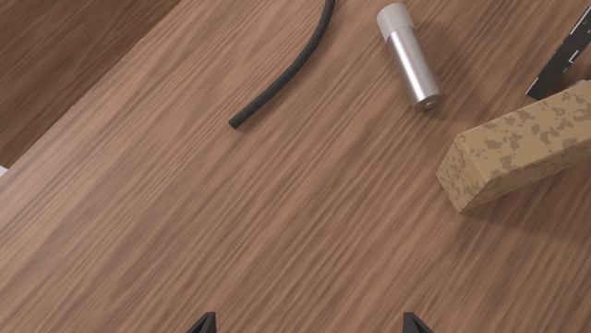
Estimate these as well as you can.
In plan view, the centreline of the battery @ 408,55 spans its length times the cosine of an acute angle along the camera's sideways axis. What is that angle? 75 degrees
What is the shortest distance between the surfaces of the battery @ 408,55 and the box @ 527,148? 3.4 centimeters
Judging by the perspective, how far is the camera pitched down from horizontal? 68 degrees
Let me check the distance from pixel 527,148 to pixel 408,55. 8.8 centimeters
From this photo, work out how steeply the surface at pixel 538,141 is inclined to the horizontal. 0 degrees
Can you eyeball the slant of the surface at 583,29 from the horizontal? 90 degrees
